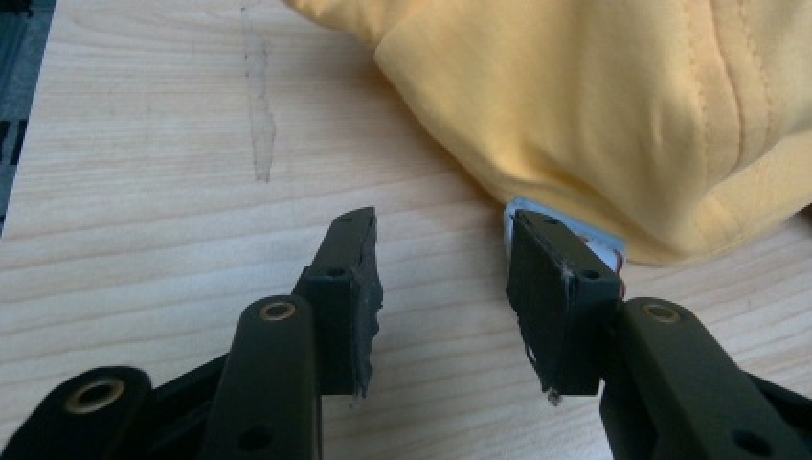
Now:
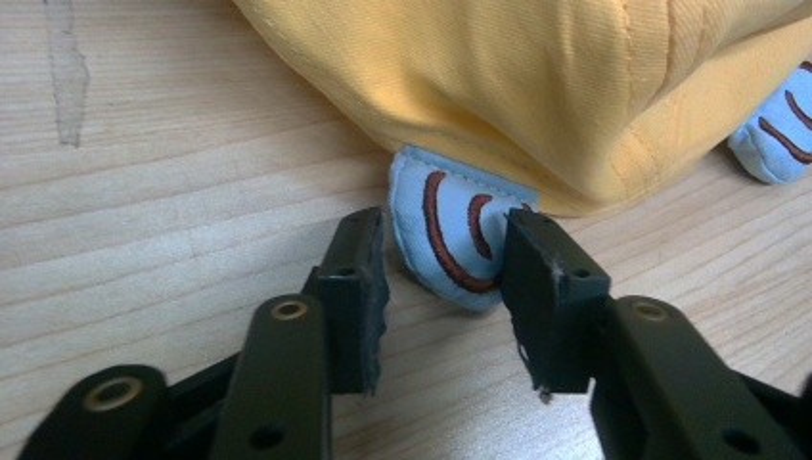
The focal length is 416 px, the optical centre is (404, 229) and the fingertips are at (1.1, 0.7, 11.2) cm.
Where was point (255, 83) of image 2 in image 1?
[397, 138]
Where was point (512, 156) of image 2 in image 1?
[605, 211]
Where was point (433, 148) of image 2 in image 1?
[539, 200]
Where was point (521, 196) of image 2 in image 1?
[612, 245]
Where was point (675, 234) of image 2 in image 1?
[764, 285]
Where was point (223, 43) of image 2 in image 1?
[372, 106]
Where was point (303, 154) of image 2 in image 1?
[435, 196]
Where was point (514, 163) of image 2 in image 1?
[606, 217]
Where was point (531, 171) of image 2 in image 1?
[621, 224]
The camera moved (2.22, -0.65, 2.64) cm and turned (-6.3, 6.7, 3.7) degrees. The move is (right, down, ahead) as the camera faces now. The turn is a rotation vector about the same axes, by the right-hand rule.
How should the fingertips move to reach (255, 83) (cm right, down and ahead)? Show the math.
Same point in image 1: (397, 138)
Lens distortion: small
Without the rotation = (397, 138) rotated by (6.3, -6.7, -3.7) degrees = (339, 90)
Parallax in x = 339 - 255 = 84 px
Pixels from centre = 339 - 404 = -65 px
Depth = (focal length · move right - pixels from centre · move ahead) / parallax = (416 · 2.22 - (-65) · 2.64) / 84 = (923.52 - (-171.6)) / 84 = 1095.12 / 84 = 13.0 cm
Right of the camera = (x - centre x) · depth / focal length = (255 - 404) · 13.0 / 416 = -4.7 cm
Down from the camera = (y - centre y) · depth / focal length = (83 - 229) · 13.0 / 416 = -4.6 cm
Offset = (right, down, depth) - fingertips = (-4.7, -4.6, 13.0) - (1.1, 0.7, 11.2) = (-5.8, -5.3, 1.8) cm
Between the fingers? no
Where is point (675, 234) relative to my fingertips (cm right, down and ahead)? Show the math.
Same point in image 1: (764, 285)
Lens distortion: small
Without the rotation = (764, 285) rotated by (6.3, -6.7, -3.7) degrees = (686, 216)
Parallax in y = 216 - 234 = -18 px
Pixels from centre = 216 - 229 = -13 px
Depth = (focal length · move down - pixels from centre · move ahead) / parallax = (416 · (-0.65) - (-13) · 2.64) / (-18) = (-270.4 - (-34.32)) / (-18) = -236.08 / (-18) = 13.1 cm
Right of the camera = (x - centre x) · depth / focal length = (675 - 404) · 13.1 / 416 = 8.5 cm
Down from the camera = (y - centre y) · depth / focal length = (234 - 229) · 13.1 / 416 = 0.2 cm
Offset = (right, down, depth) - fingertips = (8.5, 0.2, 13.1) - (1.1, 0.7, 11.2) = (7.4, -0.5, 1.9) cm
Between the fingers? no
